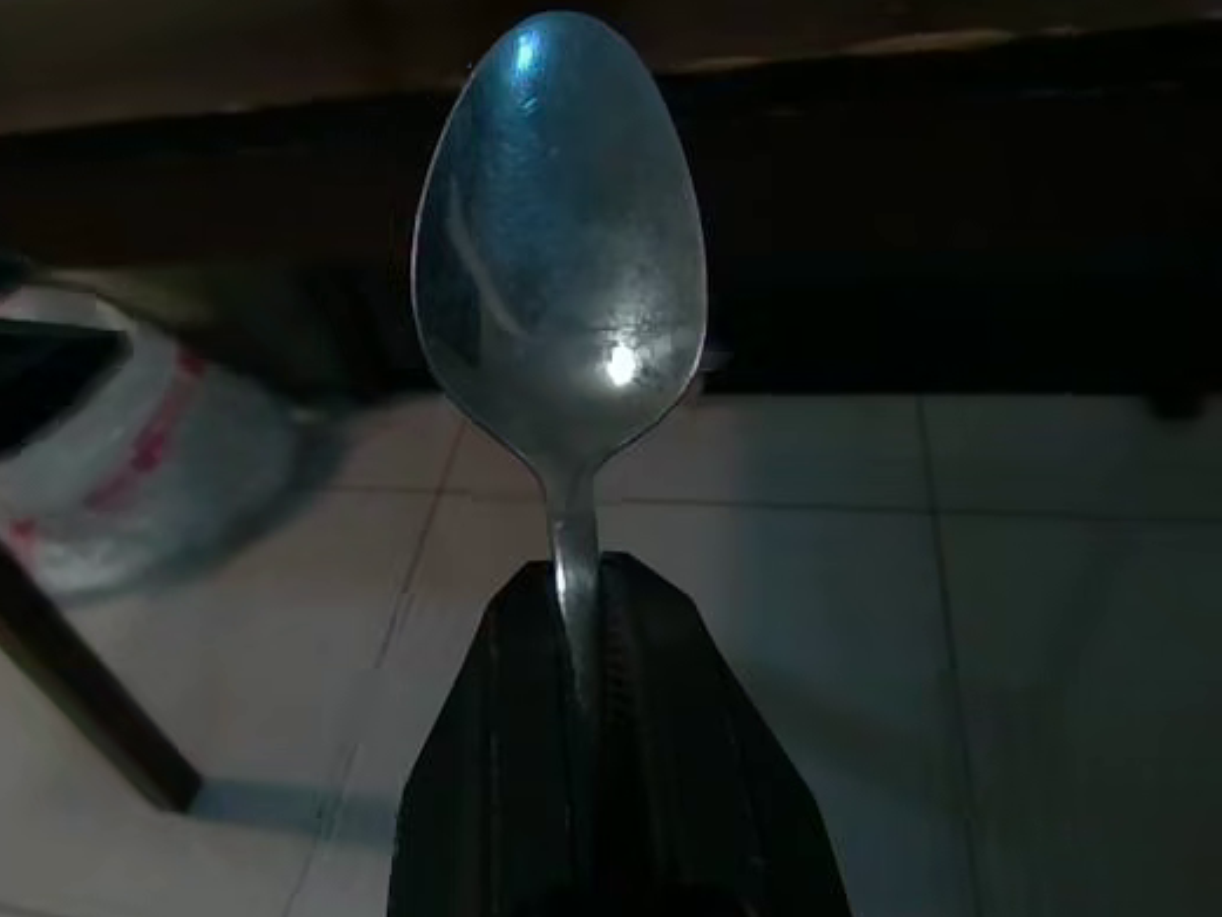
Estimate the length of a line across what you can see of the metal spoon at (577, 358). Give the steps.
Physical size: about 3.7 cm
Opposite edges: (425, 358), (700, 358)
Apparent size = 700 - 425 = 275 px
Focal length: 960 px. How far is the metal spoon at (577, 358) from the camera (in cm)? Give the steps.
Distance = focal length * physical size / apparent size = 960 * 3.7 / 275 = 12.9 cm
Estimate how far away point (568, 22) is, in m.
0.128
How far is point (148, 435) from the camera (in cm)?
107.8
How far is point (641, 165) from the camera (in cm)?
12.4
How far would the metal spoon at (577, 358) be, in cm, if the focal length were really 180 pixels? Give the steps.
Distance = focal length * physical size / apparent size = 180 * 3.7 / 275 = 2.4 cm
